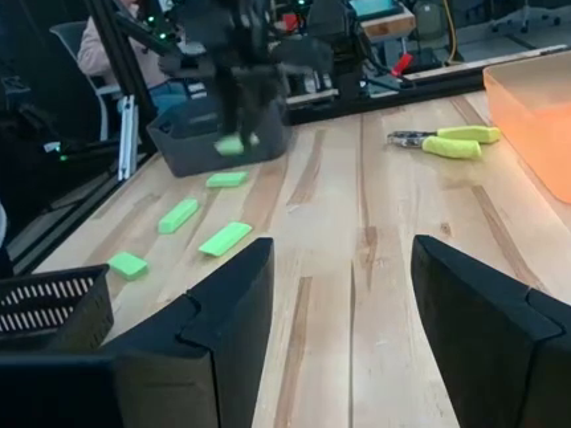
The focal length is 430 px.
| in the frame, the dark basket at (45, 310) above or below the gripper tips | below |
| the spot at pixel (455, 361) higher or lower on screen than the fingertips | lower |
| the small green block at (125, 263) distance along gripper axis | 284 millimeters |
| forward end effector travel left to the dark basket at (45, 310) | 211 millimeters |
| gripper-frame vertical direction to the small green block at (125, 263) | down |
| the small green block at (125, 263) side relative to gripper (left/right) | left |
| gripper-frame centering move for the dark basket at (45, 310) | left: 238 millimeters and down: 169 millimeters |
